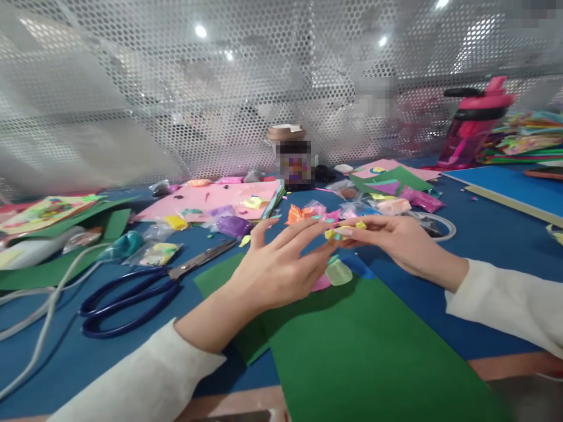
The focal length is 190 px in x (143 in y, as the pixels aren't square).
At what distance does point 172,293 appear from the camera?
0.253 m

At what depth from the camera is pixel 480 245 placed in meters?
0.265

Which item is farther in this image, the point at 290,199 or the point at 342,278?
the point at 290,199

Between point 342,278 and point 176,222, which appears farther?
point 176,222

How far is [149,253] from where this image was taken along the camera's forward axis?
0.326 metres

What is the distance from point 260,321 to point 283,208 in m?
0.265

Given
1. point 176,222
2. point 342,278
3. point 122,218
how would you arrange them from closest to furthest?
1. point 342,278
2. point 176,222
3. point 122,218

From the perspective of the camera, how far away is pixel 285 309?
0.672 ft

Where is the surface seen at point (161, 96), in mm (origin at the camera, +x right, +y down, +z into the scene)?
(-277, -353, 462)

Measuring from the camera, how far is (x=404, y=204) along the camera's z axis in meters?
0.323

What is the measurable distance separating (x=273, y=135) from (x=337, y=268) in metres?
0.385

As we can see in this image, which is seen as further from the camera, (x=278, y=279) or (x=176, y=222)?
(x=176, y=222)

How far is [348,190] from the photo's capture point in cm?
41.6

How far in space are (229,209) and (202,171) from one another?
0.310 meters

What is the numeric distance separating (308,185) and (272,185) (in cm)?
10.2

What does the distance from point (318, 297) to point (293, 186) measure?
0.339m

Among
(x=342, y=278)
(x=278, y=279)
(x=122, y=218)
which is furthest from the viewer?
(x=122, y=218)

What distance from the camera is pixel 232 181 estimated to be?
572 millimetres

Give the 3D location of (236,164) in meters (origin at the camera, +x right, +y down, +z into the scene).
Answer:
(-0.139, -0.195, 0.605)

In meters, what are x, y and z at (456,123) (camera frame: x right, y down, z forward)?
(0.459, -0.303, 0.456)

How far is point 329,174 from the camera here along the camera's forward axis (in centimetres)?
50.5

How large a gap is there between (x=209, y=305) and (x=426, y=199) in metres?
0.409

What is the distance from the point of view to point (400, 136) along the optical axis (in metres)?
0.609
